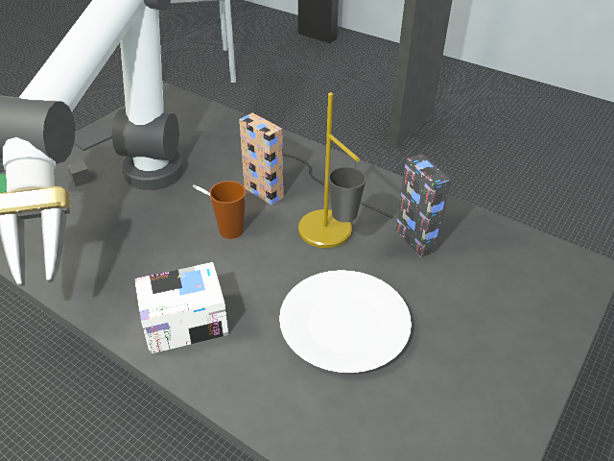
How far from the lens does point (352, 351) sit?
3.436 feet

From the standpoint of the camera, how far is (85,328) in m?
1.082

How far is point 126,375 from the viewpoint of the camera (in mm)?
1802

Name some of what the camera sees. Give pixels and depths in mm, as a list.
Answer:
- block (79, 173): 1372 mm
- box (262, 157): 1278 mm
- tile (91, 136): 1532 mm

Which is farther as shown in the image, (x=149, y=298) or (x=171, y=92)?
(x=171, y=92)

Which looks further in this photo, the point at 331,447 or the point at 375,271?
the point at 375,271

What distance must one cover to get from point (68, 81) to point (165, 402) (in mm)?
1012

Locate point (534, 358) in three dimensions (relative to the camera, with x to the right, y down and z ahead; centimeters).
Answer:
(39.4, 22.1, 104.4)

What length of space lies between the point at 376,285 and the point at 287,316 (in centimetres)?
18.4

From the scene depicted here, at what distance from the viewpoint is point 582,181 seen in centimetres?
254.1

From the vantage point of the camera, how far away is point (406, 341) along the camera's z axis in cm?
104.5

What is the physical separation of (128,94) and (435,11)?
157.8 cm

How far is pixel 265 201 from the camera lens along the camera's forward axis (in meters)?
1.355

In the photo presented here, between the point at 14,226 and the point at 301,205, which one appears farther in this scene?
the point at 301,205

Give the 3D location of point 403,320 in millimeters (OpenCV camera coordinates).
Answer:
(173, 161, 1084)

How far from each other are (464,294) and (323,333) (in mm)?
289

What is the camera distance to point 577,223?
7.671 ft

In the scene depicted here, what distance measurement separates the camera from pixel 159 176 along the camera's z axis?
136.4 cm
